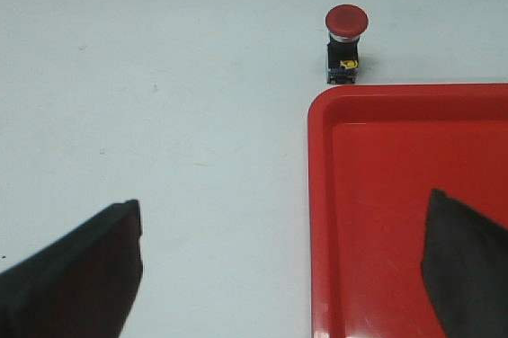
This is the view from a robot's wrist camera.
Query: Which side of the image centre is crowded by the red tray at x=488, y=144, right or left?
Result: right
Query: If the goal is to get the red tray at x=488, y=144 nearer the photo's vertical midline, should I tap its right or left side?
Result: right
